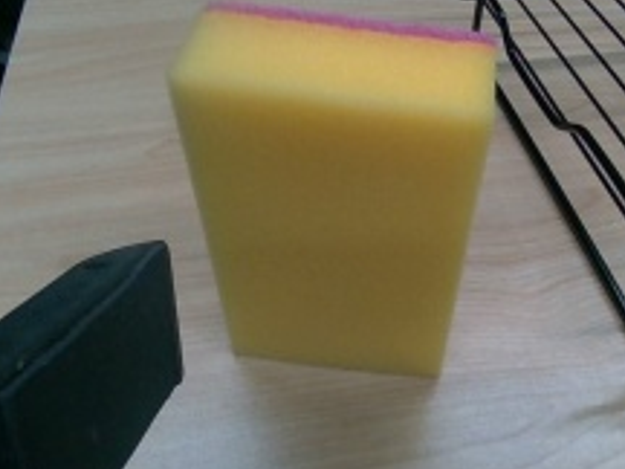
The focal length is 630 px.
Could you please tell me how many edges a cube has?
Twelve edges
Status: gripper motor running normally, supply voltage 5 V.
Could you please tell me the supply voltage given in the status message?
The supply voltage is 5 V.
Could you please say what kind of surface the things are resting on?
They are resting on a light surface with a wood-grain look.
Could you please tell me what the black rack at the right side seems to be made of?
It seems to be made of metal wire.
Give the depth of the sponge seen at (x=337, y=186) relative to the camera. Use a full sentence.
The sponge seen at (x=337, y=186) sits 14.7 cm from the camera.
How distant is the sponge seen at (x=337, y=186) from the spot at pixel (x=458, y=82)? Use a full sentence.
The segment joining the spot at pixel (x=458, y=82) and the sponge seen at (x=337, y=186) has a length of 3.7 cm.
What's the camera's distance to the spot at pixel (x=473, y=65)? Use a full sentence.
The spot at pixel (x=473, y=65) has a depth from the camera of 13.4 cm.
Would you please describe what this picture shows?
A yellow sponge with a pink layer stands upright on a light wood-grain surface, with a dark gripper finger at the lower left and part of a black wire rack at the right.
